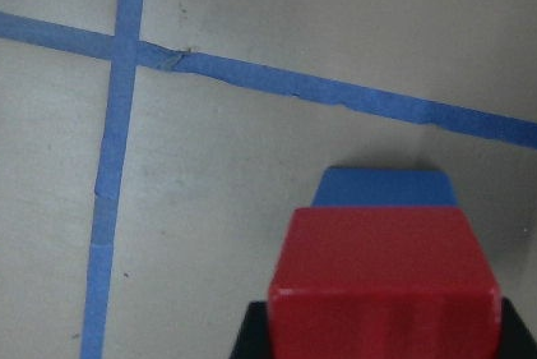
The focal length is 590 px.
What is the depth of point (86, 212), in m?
0.247
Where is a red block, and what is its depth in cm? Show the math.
Location: (385, 295)
Opposite edges: (269, 315), (499, 315)
Apparent span = 499 − 269 = 230 px
Physical span ≈ 5.0 cm
Depth = focal length × physical span / apparent span = 590 × 5.0 / 230 = 12.8 cm
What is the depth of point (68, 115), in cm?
23.8
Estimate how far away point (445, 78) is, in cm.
22.0
